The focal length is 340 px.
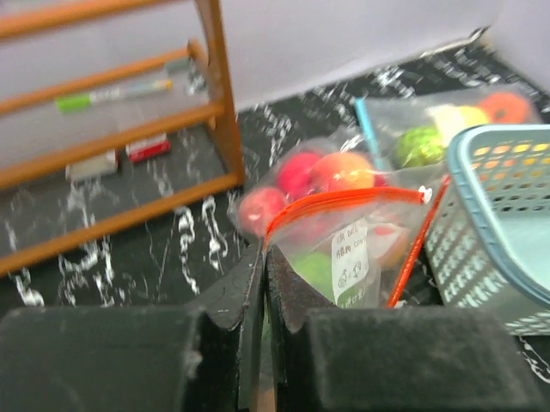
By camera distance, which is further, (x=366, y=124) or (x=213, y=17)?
(x=366, y=124)

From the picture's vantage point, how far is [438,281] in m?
0.41

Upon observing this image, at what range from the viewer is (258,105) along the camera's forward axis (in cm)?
63.6

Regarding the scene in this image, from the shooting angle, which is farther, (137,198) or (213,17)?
(137,198)

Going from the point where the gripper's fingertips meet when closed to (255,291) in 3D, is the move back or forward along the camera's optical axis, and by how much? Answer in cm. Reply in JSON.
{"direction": "back", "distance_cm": 5.0}

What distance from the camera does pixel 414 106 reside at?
1.942 feet

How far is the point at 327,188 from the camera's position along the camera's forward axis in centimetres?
37.8

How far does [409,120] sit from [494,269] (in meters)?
0.34

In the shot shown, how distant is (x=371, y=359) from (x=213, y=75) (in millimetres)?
393

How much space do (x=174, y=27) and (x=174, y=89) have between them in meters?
0.15

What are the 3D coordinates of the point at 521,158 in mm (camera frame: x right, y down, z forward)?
(285, -57, 376)

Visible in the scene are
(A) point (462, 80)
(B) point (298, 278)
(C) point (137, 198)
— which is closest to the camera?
(B) point (298, 278)

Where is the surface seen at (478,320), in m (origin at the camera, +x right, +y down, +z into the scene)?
(0.021, 0.011, 0.033)

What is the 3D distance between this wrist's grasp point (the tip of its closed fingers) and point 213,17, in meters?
0.25

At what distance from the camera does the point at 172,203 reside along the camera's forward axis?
48.9 centimetres

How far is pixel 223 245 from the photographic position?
1.545 ft

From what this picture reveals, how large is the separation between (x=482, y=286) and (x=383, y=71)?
1.679ft

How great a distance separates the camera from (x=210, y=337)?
0.04 meters

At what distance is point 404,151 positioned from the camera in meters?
0.48

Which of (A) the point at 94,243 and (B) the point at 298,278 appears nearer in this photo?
(B) the point at 298,278

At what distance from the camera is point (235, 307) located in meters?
0.08

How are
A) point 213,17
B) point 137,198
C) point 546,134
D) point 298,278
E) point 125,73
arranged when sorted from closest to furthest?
point 298,278, point 213,17, point 546,134, point 125,73, point 137,198

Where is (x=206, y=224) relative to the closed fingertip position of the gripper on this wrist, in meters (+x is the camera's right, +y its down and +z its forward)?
(-0.088, 0.004, 0.341)

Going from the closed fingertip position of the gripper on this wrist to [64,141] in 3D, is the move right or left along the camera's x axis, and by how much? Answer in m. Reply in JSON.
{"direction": "left", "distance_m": 0.231}

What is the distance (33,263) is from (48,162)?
0.19 meters

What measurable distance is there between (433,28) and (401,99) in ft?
0.72

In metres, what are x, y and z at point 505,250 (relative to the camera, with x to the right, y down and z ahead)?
(0.184, 0.033, 0.259)
